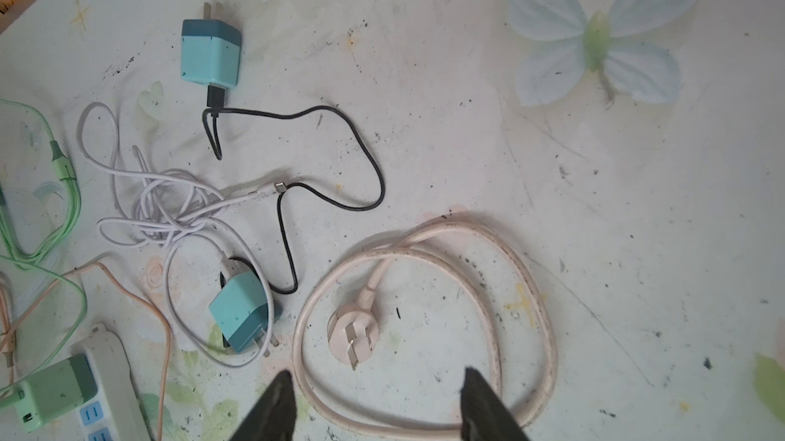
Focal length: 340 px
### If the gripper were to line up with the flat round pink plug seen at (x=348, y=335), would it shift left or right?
Left.

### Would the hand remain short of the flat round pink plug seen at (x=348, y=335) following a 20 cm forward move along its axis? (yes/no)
No.

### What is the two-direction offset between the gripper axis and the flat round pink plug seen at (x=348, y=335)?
Left 1.7 cm, down 9.2 cm.

